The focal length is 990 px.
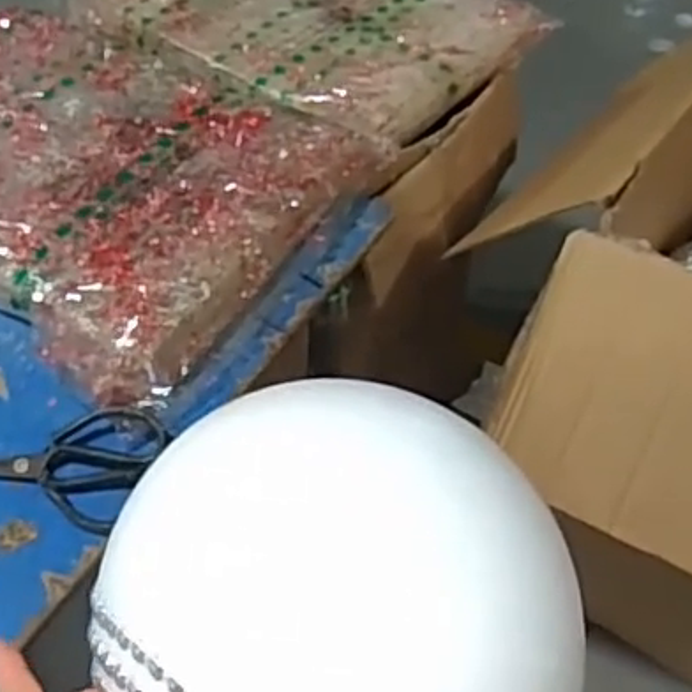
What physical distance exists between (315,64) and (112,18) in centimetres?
30.3

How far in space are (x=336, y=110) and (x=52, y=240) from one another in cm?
37.2

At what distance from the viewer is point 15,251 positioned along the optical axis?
872 mm

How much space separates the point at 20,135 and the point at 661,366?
0.67m

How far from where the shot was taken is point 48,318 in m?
0.84

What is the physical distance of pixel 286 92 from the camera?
112.1cm

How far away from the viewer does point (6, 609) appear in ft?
2.38

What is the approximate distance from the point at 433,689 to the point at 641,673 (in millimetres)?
1214

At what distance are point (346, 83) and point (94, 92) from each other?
0.955 feet

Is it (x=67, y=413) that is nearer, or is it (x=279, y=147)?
(x=67, y=413)

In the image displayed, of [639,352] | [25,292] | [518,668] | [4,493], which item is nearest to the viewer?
[518,668]

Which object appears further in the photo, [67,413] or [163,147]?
[163,147]

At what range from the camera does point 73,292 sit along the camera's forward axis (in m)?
0.85

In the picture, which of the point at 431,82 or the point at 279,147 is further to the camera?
the point at 431,82

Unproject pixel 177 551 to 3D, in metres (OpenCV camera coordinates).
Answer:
(-0.064, 0.077, 0.374)

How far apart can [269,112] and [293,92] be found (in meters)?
0.12

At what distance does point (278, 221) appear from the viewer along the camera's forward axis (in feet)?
2.99

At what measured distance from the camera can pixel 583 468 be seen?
0.96 m

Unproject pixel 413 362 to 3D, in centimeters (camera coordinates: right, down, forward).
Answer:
(9.5, 2.2, 143.3)

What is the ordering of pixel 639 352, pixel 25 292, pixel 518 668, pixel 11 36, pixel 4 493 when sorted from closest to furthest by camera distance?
pixel 518 668 → pixel 4 493 → pixel 25 292 → pixel 639 352 → pixel 11 36

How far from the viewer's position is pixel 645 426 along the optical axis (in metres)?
0.94

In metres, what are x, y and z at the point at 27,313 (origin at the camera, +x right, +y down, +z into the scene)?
(-0.281, -0.029, 0.848)

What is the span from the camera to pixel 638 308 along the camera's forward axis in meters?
0.94
